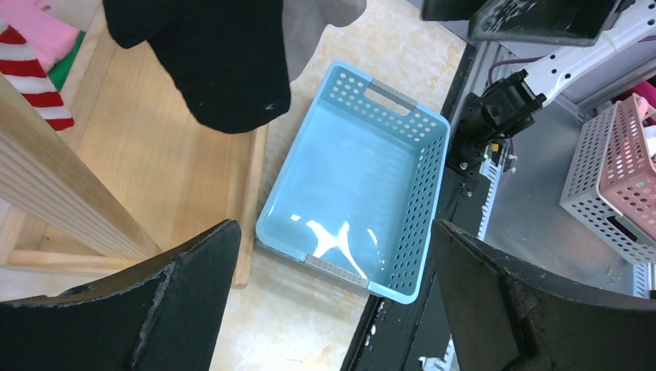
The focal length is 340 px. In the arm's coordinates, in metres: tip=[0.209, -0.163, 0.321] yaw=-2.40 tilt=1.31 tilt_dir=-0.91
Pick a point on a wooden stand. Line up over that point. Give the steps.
Wooden stand: pixel (138, 158)
Going straight down, the gripper lands at: (262, 298)
Error right in the picture ≈ -0.173 m
Error up in the picture ≈ 0.162 m
Picture right, in the arm's axes = (cos(yaw), sin(yaw)) = (cos(-2.40), sin(-2.40)) = (-0.737, -0.675)
Picture up, in the arm's axes = (-sin(yaw), cos(yaw)) = (0.675, -0.737)
Move = error right × picture right + error up × picture up = -0.173 × (-0.737, -0.675) + 0.162 × (0.675, -0.737) = (0.237, -0.003) m
Goal = tip + move = (0.209, -0.163) + (0.237, -0.003) = (0.446, -0.166) m
Distance to move = √(0.237² + (-0.003)²) = 0.237 m
Lined up already (within 0.02 m)? 0.237 ≥ 0.02, so no
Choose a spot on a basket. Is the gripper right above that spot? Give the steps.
Basket: pixel (347, 216)
Going straight down, the gripper lands at: (262, 298)
Error right in the picture ≈ 0.115 m
Error up in the picture ≈ 0.121 m
Picture right, in the arm's axes = (cos(yaw), sin(yaw)) = (cos(-2.40), sin(-2.40)) = (-0.737, -0.675)
Picture up, in the arm's axes = (-sin(yaw), cos(yaw)) = (0.675, -0.737)
Move = error right × picture right + error up × picture up = 0.115 × (-0.737, -0.675) + 0.121 × (0.675, -0.737) = (-0.003, -0.167) m
Goal = tip + move = (0.209, -0.163) + (-0.003, -0.167) = (0.206, -0.330) m
Distance to move = √((-0.003)² + (-0.167)²) = 0.167 m
Lined up (within 0.02 m)? 0.167 ≥ 0.02, so no
